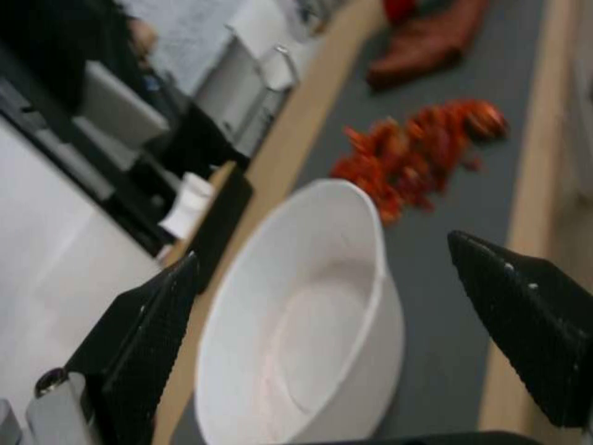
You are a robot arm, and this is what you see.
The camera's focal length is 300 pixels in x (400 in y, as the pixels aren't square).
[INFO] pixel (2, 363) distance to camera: 583 millimetres
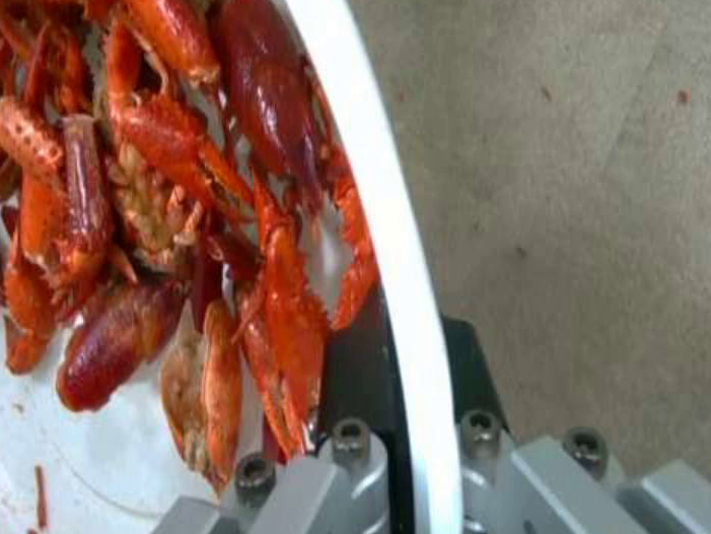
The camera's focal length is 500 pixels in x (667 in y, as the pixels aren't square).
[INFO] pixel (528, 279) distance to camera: 683 millimetres
